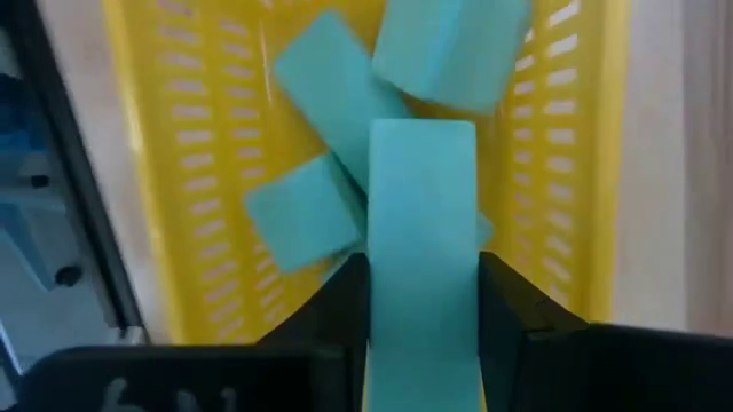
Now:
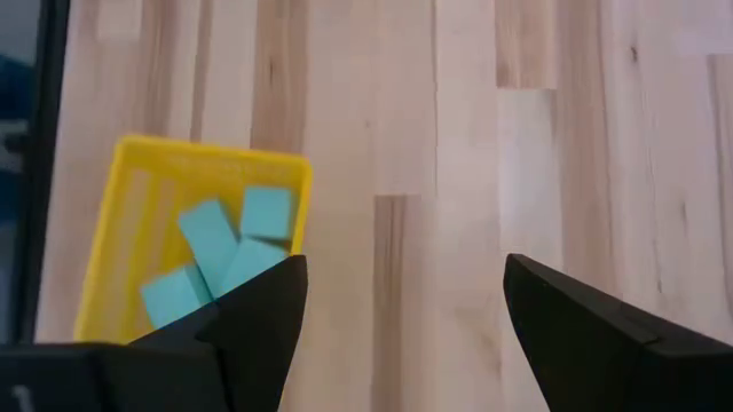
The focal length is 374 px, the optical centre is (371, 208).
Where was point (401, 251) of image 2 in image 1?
out of view
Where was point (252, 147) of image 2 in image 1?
out of view
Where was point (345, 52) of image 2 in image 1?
out of view
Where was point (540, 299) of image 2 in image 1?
on the gripper
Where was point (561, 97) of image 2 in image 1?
out of view
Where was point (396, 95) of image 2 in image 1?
out of view
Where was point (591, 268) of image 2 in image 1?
out of view
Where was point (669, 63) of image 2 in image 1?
out of view
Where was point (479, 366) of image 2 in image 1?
out of view
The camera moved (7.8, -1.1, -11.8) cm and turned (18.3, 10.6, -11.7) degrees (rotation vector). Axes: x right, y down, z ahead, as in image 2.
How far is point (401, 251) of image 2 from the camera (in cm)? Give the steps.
In image 1: out of view, so can't triangulate
Estimated depth ≈ 25.9 cm
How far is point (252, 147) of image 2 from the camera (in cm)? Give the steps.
In image 1: out of view, so can't triangulate
Estimated depth ≈ 26.8 cm
